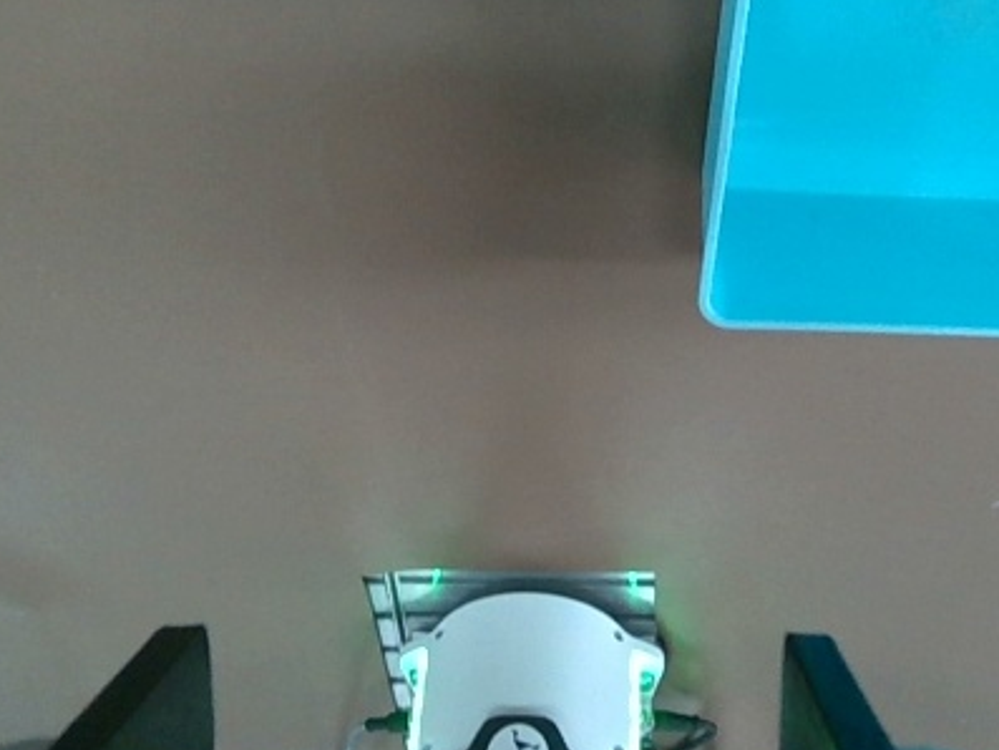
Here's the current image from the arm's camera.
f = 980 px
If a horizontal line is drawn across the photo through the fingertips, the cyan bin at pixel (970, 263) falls above it.
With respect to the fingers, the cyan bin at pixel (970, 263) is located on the right.
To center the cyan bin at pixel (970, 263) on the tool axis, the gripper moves 19.2 cm to the right and 4.6 cm up.
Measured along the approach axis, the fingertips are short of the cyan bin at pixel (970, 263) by 27.5 cm.
